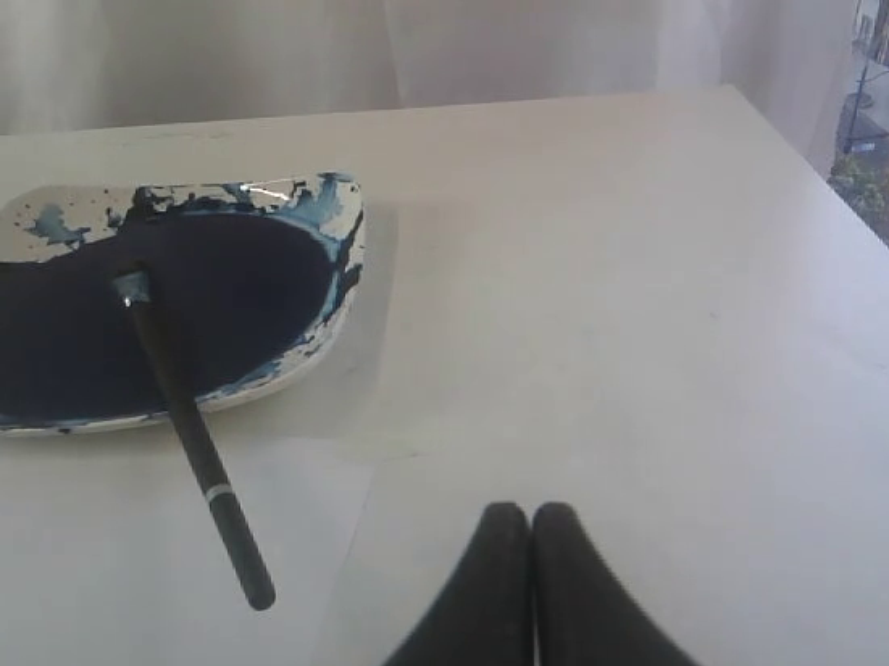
keeping the gripper still, which horizontal direction in the frame should the paint-stained dish at (x=252, y=262) go to line up with it? Format: JSON Answer: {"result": "right"}
Is the paint-stained dish at (x=252, y=262) farther from or closer to the camera than the white paper at (x=141, y=665)? State which. Format: JSON Answer: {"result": "farther"}
Lateral alignment with the brush handle at (x=184, y=412): which direction should the gripper move? Format: JSON Answer: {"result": "left"}
Would moving the gripper ahead by 13 cm carry its fingertips past the brush handle at (x=184, y=412)? Format: JSON Answer: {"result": false}
From the wrist camera's view, toward which side should the white paper at (x=141, y=665) be moved to get in line with the gripper? Format: JSON Answer: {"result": "right"}
What's the vertical direction in the image for the gripper to retreat from the white paper at (x=141, y=665)? Format: JSON Answer: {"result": "up"}
In the image, should the paint-stained dish at (x=252, y=262) move up or down to reach the white paper at (x=141, y=665)? Format: JSON Answer: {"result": "down"}
